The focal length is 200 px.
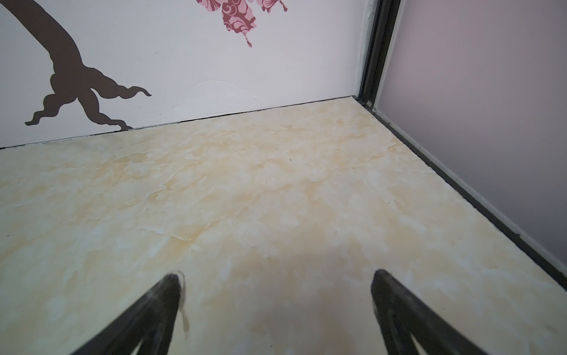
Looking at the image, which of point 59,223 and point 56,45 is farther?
point 56,45

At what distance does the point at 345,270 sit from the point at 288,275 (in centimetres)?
5.4

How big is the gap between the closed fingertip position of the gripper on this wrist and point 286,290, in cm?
9.7

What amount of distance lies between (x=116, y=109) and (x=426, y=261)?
0.574 meters

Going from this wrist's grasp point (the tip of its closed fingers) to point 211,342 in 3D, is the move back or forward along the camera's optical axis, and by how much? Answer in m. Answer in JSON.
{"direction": "forward", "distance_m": 0.060}

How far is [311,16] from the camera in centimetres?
40.0

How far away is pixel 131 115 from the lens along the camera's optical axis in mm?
437

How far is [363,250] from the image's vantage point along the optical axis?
19.8 cm

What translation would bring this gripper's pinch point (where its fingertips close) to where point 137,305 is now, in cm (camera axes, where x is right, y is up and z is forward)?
(-4.9, 0.4, -2.2)

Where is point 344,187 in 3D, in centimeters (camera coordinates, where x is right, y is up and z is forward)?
(9.0, -2.3, 25.8)

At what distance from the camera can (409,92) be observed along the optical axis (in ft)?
1.216

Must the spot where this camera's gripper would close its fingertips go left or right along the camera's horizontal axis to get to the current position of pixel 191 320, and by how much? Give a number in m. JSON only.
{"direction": "left", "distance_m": 0.069}

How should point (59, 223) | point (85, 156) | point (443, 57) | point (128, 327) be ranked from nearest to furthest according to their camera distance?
point (128, 327) → point (59, 223) → point (443, 57) → point (85, 156)

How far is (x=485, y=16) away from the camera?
244 mm

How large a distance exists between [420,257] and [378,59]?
1.298 feet

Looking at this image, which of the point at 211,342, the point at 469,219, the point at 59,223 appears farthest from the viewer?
the point at 59,223

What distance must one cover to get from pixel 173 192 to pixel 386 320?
0.874ft

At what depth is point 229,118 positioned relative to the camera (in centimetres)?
41.6

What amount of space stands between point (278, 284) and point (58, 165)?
41.5 centimetres

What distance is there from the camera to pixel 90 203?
269 mm

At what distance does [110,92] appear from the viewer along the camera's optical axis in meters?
0.411

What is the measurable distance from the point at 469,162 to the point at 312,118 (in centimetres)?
24.8

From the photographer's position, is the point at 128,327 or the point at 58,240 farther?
the point at 58,240

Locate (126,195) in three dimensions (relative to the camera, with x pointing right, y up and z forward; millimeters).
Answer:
(-206, -35, 276)

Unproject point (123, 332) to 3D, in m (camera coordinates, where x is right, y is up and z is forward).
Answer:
(-0.048, -0.048, 0.062)

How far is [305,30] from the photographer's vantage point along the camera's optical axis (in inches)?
16.18
